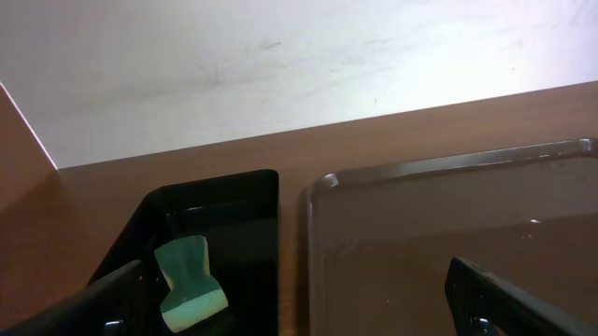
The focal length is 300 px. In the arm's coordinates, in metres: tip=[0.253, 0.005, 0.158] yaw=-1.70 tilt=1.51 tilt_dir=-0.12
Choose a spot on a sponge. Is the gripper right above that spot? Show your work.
Sponge: pixel (196, 300)
Spot straight below the gripper: below the picture
Error right in the picture ≈ -0.116 m
Error up in the picture ≈ 0.108 m
Picture right, in the arm's axes = (cos(yaw), sin(yaw)) = (cos(-1.70), sin(-1.70)) = (-0.129, -0.992)
Picture up, in the arm's axes = (-sin(yaw), cos(yaw)) = (0.992, -0.129)
Move = error right * picture right + error up * picture up = -0.116 * (-0.129, -0.992) + 0.108 * (0.992, -0.129) = (0.122, 0.101) m
New position = tip + move = (0.253, 0.005) + (0.122, 0.101) = (0.375, 0.106) m
Distance to move = sqrt(0.122^2 + 0.101^2) = 0.158 m
Lined up (within 0.02 m)? 0.158 >= 0.02, so no
